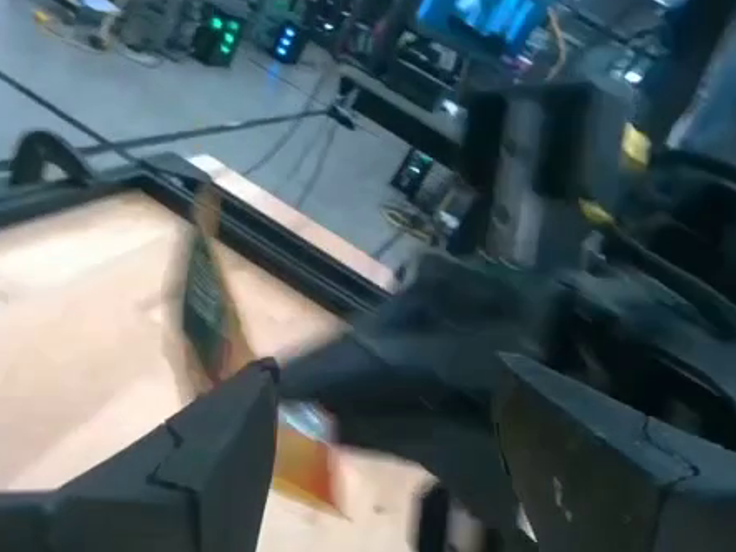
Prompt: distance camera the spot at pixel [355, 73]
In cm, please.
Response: Approx. 101 cm.

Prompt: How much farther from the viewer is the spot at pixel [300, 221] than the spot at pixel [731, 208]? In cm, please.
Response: Approx. 45 cm.

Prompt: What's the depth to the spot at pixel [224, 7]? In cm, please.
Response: Approx. 451 cm.

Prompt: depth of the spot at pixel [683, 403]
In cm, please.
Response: Approx. 14 cm.

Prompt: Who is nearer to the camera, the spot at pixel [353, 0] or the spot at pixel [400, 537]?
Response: The spot at pixel [400, 537].

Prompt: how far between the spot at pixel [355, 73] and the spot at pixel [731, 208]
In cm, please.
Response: Approx. 89 cm.

